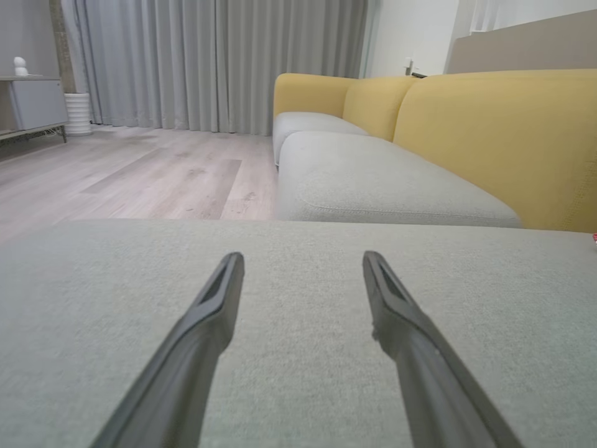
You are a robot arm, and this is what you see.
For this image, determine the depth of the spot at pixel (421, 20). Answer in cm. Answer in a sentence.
Seen from the camera, the spot at pixel (421, 20) lies at a depth of 199.9 centimeters.

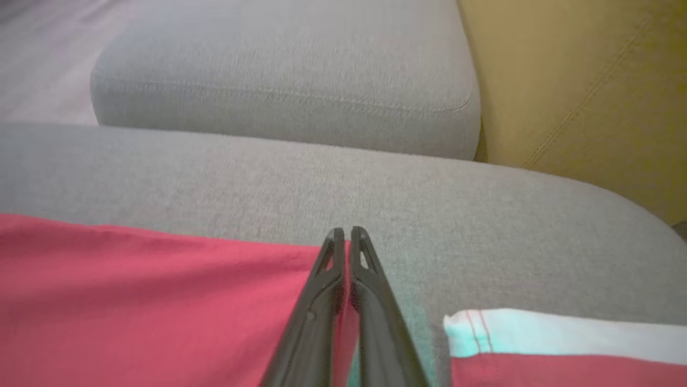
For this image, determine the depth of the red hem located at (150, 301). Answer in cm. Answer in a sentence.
Seen from the camera, the red hem located at (150, 301) lies at a depth of 12.3 centimeters.

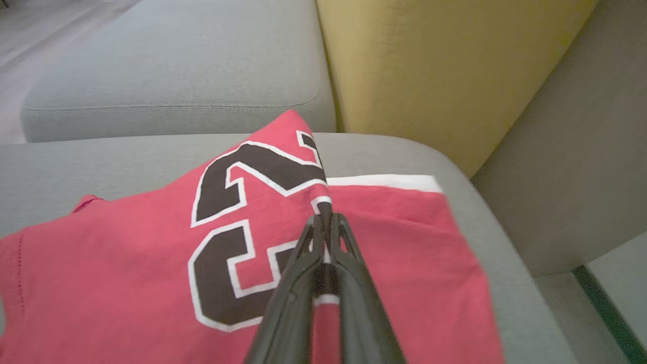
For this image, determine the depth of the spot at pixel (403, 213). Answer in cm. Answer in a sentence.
Seen from the camera, the spot at pixel (403, 213) lies at a depth of 19.0 centimeters.

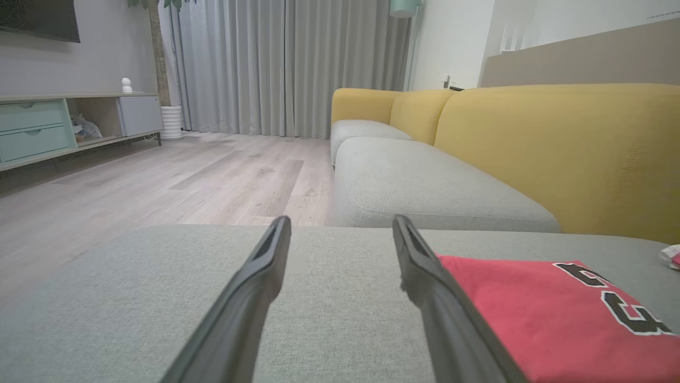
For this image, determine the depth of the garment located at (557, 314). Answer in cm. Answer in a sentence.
Seen from the camera, the garment located at (557, 314) lies at a depth of 20.6 centimeters.

